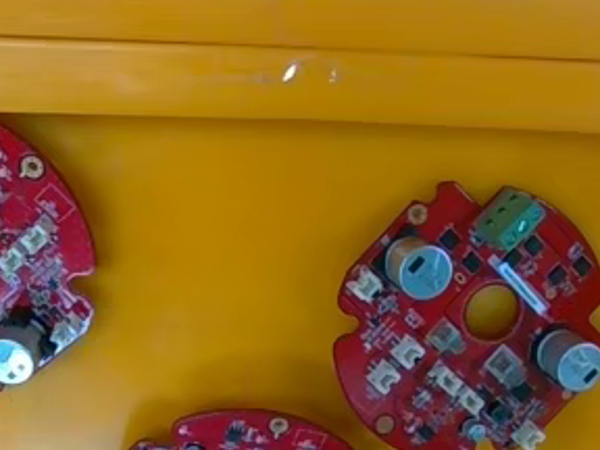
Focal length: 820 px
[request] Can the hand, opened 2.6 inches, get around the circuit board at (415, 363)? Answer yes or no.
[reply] No.
